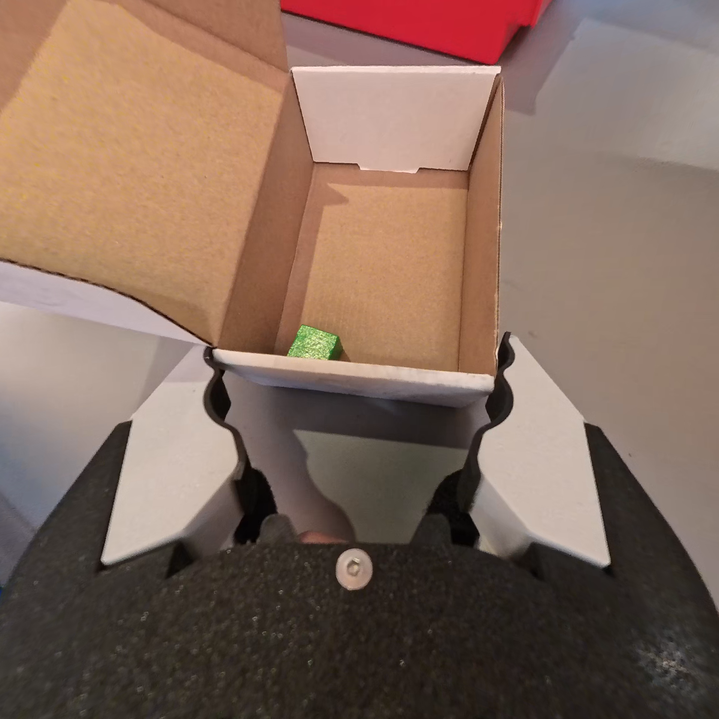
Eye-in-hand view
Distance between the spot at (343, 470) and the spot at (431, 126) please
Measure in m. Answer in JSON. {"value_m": 0.190}
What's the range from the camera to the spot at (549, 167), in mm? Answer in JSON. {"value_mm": 187}
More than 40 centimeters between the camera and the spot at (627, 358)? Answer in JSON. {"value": false}
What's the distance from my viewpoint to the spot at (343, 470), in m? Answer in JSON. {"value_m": 0.150}
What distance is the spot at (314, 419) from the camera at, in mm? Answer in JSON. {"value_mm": 159}
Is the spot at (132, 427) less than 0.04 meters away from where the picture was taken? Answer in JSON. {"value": false}
